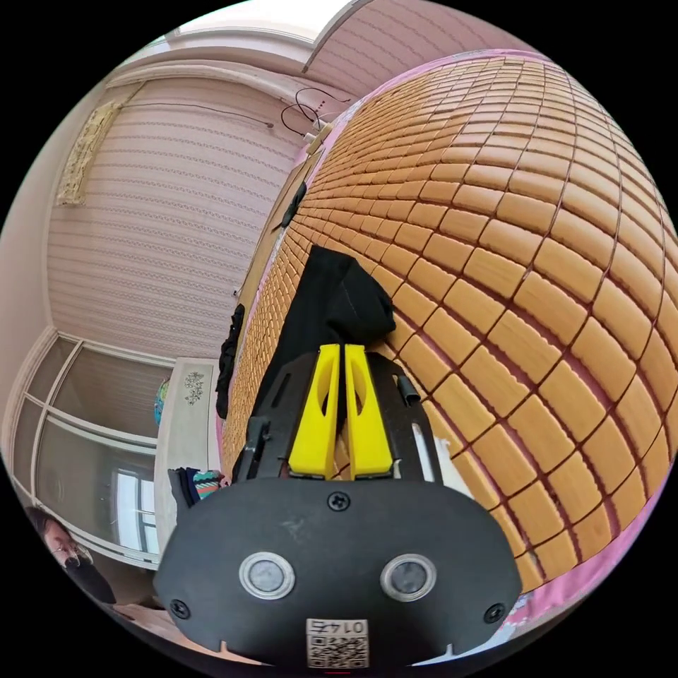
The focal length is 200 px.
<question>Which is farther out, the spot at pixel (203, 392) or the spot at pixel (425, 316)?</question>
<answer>The spot at pixel (203, 392).</answer>
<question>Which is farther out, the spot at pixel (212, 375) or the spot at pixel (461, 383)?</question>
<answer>The spot at pixel (212, 375).</answer>
